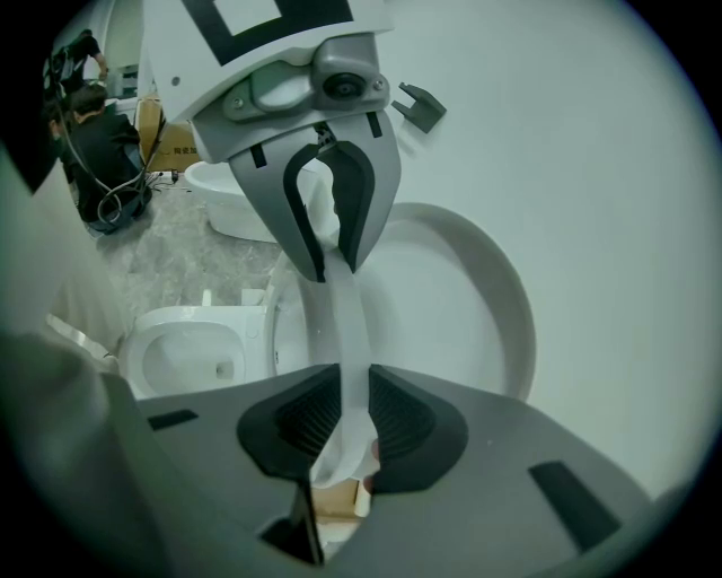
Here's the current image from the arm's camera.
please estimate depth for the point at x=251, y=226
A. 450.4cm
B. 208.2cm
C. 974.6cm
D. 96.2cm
D
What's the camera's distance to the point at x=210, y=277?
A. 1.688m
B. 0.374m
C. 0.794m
C
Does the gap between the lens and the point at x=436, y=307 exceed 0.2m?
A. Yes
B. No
B
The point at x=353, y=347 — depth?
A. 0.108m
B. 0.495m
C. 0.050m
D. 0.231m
A
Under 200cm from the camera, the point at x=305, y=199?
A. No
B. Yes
B
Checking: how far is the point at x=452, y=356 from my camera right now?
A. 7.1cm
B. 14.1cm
B
